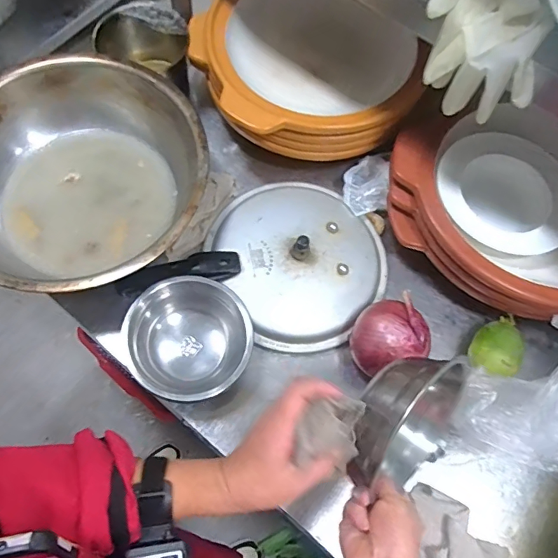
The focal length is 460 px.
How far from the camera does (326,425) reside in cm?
37.4

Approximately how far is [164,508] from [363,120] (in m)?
0.595

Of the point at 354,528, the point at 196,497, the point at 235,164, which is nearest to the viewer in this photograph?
the point at 196,497

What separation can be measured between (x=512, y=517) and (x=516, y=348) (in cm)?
23.1

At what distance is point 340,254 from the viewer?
708 millimetres

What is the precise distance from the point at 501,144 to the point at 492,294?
24.0cm

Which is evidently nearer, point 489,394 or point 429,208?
point 489,394

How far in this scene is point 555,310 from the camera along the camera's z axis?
0.648 m

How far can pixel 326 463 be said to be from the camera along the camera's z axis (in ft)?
1.285

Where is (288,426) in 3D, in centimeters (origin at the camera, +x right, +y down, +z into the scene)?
(0.7, 12.7, 38.4)

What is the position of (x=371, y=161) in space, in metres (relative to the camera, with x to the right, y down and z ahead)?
(0.151, -0.194, 0.787)

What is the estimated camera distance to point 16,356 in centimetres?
142.8

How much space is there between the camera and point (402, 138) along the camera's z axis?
72.2 centimetres

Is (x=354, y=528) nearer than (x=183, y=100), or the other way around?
(x=354, y=528)

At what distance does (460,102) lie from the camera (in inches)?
23.04

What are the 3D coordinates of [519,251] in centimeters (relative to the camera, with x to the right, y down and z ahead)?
(34.6, -3.7, 69.4)

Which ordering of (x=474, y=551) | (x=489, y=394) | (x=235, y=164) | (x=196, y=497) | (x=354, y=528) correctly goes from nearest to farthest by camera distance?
(x=196, y=497), (x=354, y=528), (x=489, y=394), (x=474, y=551), (x=235, y=164)

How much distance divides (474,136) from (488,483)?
51.6cm

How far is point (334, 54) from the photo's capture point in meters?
0.754

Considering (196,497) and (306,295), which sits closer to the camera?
(196,497)

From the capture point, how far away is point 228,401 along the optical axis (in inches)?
26.10

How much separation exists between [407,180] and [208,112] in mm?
395

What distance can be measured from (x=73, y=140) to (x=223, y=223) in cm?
29.2
